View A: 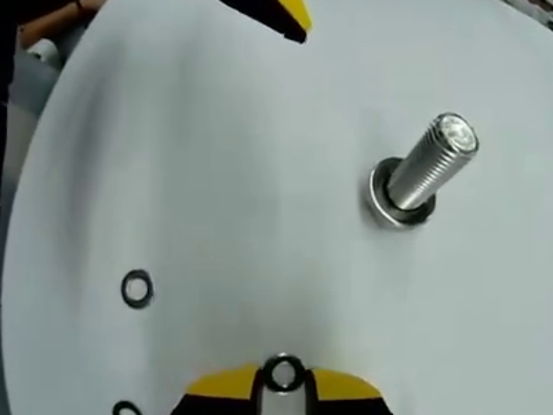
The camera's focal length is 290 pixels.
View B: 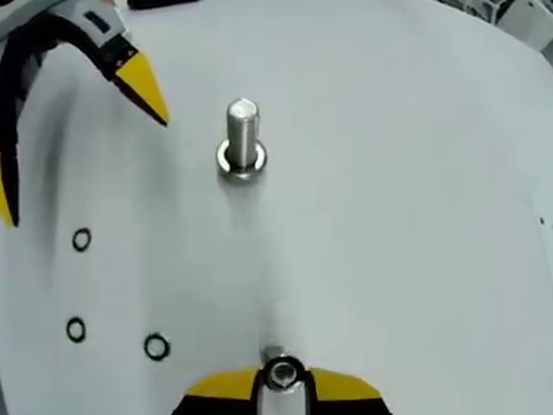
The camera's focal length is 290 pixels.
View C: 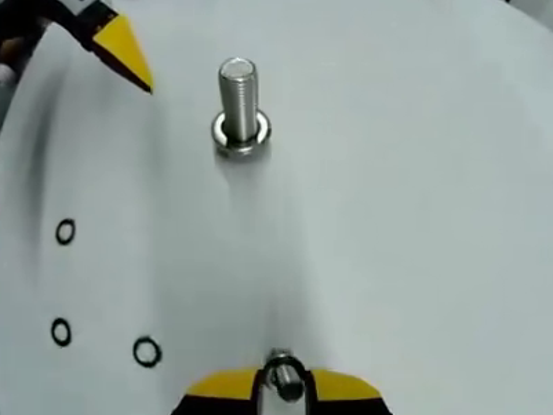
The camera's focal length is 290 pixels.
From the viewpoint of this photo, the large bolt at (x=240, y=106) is 14.1 centimeters away.
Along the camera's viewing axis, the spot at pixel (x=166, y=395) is 13.0 centimeters out.
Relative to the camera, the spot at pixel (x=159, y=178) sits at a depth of 17.6 centimeters.
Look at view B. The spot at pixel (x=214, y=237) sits 19.5 centimeters from the camera.
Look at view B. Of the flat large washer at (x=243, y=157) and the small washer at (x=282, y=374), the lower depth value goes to the small washer.
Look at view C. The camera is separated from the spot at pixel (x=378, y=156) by 19.0 centimeters.
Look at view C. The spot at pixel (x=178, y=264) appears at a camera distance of 15.7 centimeters.
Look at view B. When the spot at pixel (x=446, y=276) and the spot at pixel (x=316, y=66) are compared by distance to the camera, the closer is the spot at pixel (x=446, y=276).
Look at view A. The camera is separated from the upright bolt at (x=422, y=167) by 9.7 centimeters.
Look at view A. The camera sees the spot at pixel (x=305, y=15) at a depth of 7.7 centimeters.
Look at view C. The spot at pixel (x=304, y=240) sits 16.6 centimeters from the camera.
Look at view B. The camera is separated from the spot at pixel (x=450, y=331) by 18.6 centimeters.
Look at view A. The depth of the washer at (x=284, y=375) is 11.3 centimeters.
